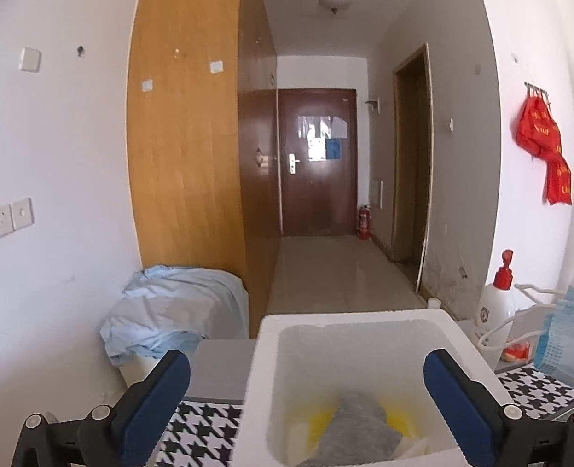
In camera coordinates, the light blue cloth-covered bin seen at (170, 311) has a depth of 102 centimeters.
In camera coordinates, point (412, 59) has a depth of 189 centimeters.
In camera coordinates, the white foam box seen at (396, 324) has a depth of 23 centimeters.
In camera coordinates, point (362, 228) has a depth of 361 centimeters.
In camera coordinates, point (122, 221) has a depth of 120 centimeters.
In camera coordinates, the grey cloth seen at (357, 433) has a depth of 19 centimeters.
